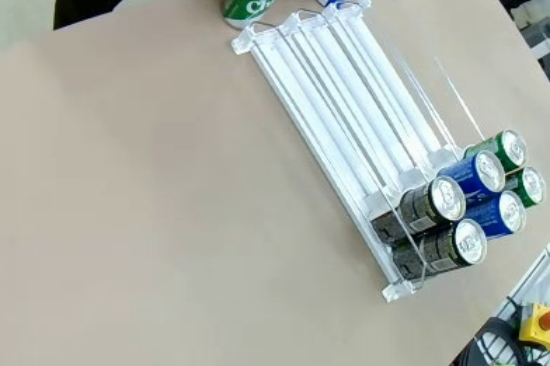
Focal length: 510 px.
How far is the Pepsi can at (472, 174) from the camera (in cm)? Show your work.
Real span: about 5.3 cm
Edges: (464, 157), (484, 198)
Apparent span = sqrt((484 - 464)^2 + (198 - 157)^2) = 46 px
Distance from the camera = focal length * real span / apparent span = 510 * 5.3 / 46 = 58.8 cm
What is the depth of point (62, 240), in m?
0.448
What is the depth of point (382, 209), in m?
0.648
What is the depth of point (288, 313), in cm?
55.5
